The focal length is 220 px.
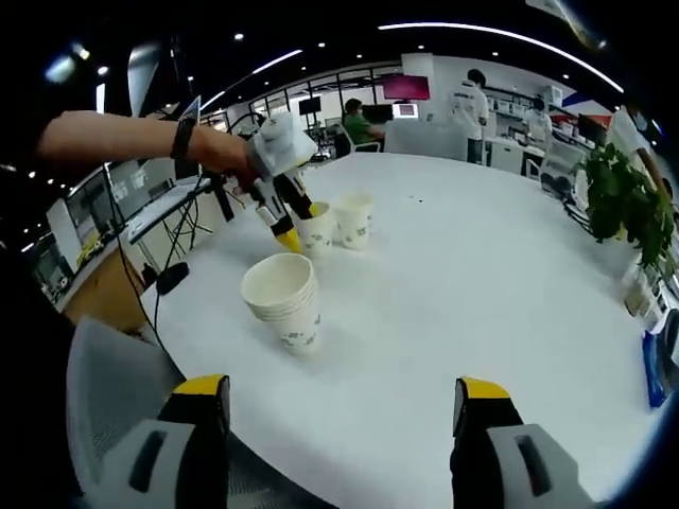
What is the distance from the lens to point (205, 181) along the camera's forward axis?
469 millimetres

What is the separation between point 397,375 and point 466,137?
3.504ft

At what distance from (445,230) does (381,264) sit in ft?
0.569

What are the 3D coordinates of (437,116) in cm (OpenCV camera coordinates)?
(127.9, -204.5, 225.5)

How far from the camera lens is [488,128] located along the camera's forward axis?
1.780 m

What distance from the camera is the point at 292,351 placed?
25.2cm

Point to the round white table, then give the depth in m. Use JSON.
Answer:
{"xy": [479, 286], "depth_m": 0.296}

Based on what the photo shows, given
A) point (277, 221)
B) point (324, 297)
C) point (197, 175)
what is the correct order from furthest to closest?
point (197, 175), point (324, 297), point (277, 221)

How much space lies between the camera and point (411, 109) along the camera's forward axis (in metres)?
2.270

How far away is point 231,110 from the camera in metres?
4.359

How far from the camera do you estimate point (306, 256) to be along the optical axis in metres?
0.397

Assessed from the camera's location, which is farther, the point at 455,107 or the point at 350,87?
the point at 350,87

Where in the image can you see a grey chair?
(117, 392)

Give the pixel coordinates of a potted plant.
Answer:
(626, 202)

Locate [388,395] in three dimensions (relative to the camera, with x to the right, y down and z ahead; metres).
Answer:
(0.050, 0.132, 0.204)

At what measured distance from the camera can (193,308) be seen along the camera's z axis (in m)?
0.343

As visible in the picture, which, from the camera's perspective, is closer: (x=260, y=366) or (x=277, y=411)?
(x=277, y=411)

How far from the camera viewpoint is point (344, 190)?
660 mm

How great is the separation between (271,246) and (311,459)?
402 millimetres

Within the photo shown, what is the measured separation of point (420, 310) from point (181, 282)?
484 millimetres
